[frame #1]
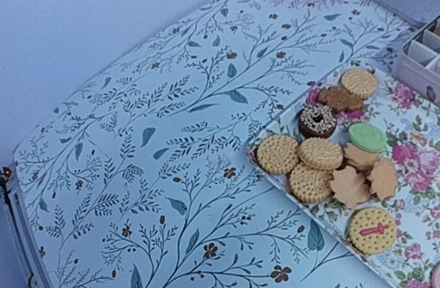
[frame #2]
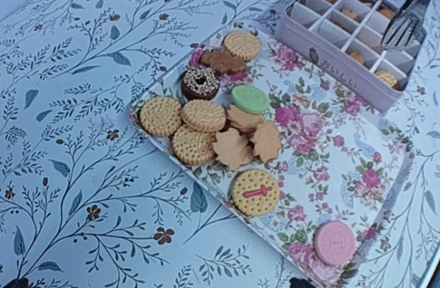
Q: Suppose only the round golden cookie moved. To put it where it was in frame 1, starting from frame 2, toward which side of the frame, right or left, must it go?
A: Right
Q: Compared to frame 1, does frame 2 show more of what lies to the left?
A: No
